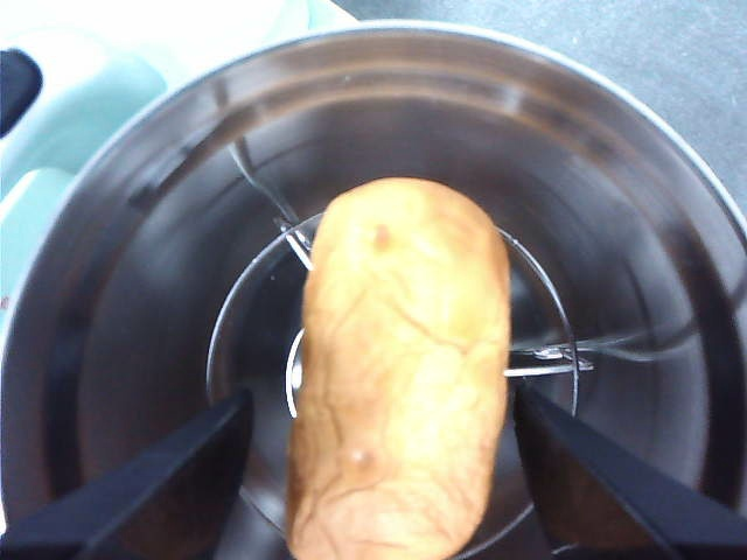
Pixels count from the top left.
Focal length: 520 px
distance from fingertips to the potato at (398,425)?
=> 0.7 inches
